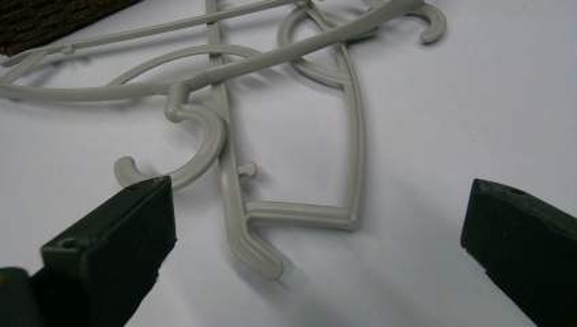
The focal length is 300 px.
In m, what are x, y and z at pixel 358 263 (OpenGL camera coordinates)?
(0.032, -0.046, -0.136)

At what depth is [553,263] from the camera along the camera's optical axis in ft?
0.21

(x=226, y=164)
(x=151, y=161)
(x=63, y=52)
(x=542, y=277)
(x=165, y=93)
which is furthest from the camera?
(x=63, y=52)

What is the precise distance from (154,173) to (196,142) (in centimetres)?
3.3

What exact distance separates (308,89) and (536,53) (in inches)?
6.44

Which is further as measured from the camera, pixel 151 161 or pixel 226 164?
pixel 151 161

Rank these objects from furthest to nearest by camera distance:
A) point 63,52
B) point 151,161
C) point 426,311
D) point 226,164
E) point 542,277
point 63,52 → point 151,161 → point 226,164 → point 426,311 → point 542,277

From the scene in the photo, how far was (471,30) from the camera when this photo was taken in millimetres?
234

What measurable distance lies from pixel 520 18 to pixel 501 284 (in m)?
0.25

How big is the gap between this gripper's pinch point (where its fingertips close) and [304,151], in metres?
0.07

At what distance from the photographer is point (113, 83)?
0.773 ft

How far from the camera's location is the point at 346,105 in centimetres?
19.9

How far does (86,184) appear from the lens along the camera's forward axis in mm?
184

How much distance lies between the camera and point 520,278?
0.07 metres

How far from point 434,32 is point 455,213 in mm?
155

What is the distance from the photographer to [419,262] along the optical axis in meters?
0.13

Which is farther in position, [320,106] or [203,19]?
[203,19]

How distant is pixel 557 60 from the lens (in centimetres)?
20.1

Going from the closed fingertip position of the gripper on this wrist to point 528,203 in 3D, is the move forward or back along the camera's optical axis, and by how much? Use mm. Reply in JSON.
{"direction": "back", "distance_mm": 42}

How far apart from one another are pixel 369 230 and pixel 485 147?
3.35 inches

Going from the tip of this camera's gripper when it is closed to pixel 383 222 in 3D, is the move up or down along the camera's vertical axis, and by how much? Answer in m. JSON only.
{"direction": "down", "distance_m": 0.023}

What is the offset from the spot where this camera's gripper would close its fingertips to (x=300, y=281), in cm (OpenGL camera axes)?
(-0.3, -4.7, -2.2)

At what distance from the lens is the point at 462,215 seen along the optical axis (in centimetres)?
14.3

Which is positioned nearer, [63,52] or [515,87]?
[515,87]

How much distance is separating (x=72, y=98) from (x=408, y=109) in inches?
9.82

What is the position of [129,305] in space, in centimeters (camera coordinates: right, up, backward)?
(-3.4, -3.1, -6.3)

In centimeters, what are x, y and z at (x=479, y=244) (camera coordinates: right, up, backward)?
(5.3, -2.3, -8.2)
